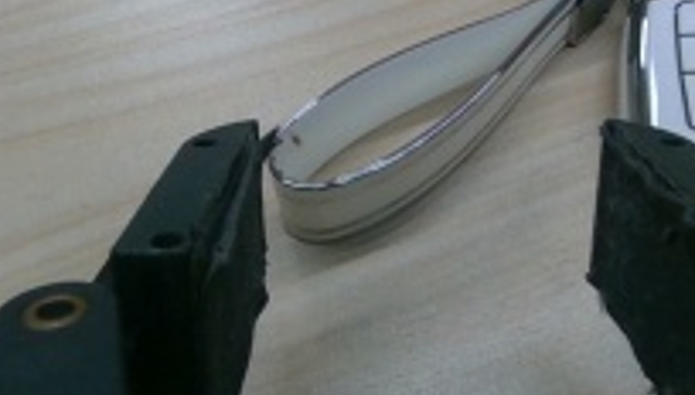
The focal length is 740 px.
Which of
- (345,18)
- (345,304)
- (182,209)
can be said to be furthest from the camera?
(345,18)

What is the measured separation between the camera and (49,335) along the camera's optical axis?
2.58 inches

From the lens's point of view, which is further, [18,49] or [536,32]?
[18,49]

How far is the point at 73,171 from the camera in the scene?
0.495ft

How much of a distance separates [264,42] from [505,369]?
0.091 metres

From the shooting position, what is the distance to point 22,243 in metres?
0.142

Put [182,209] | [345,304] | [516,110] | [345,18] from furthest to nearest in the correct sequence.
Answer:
[345,18], [516,110], [345,304], [182,209]

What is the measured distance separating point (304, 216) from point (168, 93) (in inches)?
2.04

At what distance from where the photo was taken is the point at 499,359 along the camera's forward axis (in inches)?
4.73

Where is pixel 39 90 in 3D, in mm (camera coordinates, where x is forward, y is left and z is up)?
(165, 68, 24)

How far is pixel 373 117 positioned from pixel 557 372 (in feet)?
0.194

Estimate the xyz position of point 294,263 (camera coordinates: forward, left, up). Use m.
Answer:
(0.133, 0.009, -0.011)

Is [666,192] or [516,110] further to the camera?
[516,110]

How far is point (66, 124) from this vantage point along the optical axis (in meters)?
0.158

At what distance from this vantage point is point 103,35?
17.4 centimetres

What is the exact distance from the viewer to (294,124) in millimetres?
127

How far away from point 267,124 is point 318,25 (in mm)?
31

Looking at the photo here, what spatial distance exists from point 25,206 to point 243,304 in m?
0.079

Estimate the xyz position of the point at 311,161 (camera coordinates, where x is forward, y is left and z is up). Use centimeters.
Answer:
(13.4, 0.6, 0.7)

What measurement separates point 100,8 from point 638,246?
0.471ft

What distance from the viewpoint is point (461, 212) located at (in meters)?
0.137

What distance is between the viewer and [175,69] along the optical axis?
0.165m
